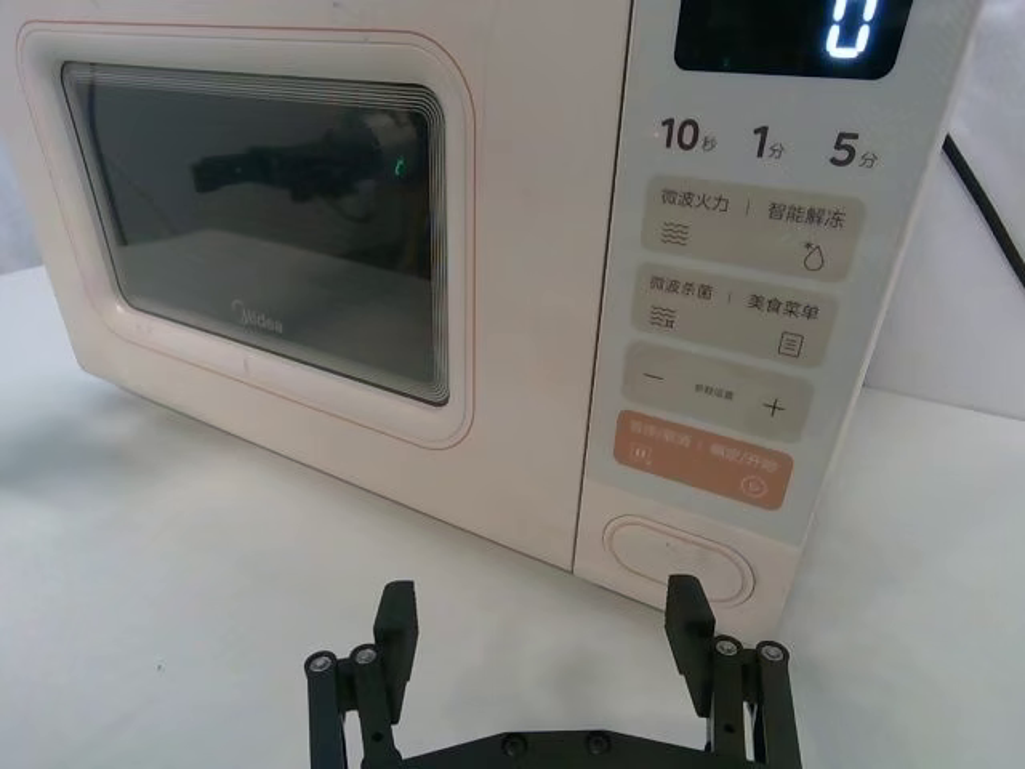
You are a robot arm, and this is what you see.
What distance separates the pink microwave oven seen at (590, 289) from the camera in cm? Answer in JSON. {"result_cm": 21.1}
